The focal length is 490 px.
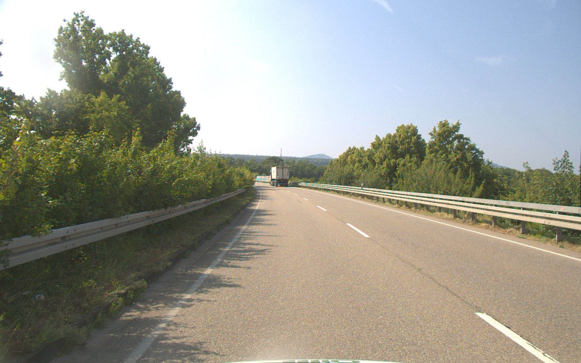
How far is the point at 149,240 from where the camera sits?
1028 cm

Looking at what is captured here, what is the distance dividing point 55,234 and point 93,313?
62.4 inches

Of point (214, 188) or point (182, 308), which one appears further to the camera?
point (214, 188)

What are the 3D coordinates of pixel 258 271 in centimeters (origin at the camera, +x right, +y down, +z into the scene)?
(-61, 149, 819)

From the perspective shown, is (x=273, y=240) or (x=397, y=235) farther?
(x=397, y=235)

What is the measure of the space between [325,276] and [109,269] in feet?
10.8

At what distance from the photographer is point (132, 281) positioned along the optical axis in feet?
21.2

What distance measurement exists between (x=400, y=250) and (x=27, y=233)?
7347mm

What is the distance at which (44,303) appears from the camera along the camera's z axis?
16.9 feet

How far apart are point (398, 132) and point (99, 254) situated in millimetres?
58303

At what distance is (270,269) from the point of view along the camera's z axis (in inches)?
336

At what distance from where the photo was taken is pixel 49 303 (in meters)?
5.17

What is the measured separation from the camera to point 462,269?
8.43 metres

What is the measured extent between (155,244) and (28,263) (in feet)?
13.7

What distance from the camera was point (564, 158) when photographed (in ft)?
60.0

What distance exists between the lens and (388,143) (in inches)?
2437

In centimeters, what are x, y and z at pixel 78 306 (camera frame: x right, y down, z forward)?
(-229, 129, 516)

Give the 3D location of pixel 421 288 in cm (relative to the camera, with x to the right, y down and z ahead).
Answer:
(178, 149, 690)

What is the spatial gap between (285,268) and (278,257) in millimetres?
1291

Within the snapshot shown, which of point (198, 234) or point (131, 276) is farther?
point (198, 234)

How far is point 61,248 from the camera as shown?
20.8 ft

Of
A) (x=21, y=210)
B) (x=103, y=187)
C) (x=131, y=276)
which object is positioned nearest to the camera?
(x=21, y=210)

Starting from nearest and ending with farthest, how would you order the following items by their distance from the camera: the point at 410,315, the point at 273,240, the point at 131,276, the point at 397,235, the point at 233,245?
1. the point at 410,315
2. the point at 131,276
3. the point at 233,245
4. the point at 273,240
5. the point at 397,235
